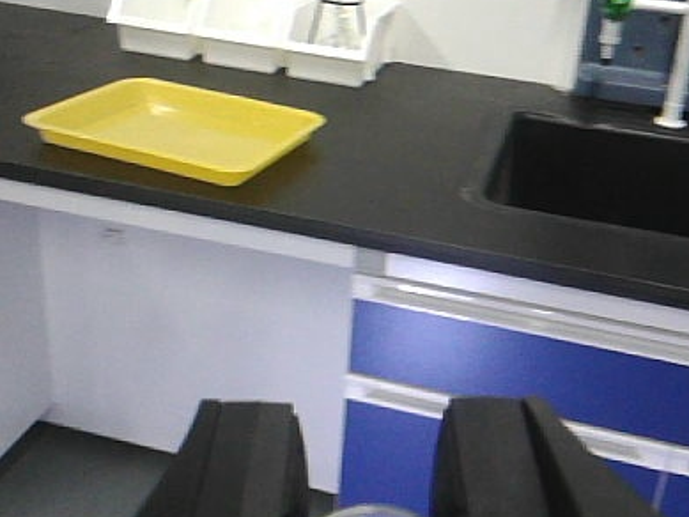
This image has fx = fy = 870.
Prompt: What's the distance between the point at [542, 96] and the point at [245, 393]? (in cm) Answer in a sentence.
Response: The Euclidean distance from the point at [542, 96] to the point at [245, 393] measures 75.3 cm.

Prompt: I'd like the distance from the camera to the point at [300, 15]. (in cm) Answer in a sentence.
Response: The point at [300, 15] has a depth from the camera of 151.5 cm.

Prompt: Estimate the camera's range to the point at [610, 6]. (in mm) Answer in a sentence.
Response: The z-distance from the camera to the point at [610, 6] is 1200 mm.

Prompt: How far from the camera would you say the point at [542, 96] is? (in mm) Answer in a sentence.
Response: Relative to the camera, the point at [542, 96] sits at a depth of 1521 mm.

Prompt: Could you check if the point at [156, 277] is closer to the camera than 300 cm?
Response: Yes

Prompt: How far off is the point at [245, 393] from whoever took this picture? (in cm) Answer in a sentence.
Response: Along the camera's viewing axis, the point at [245, 393] is 160.8 cm out.

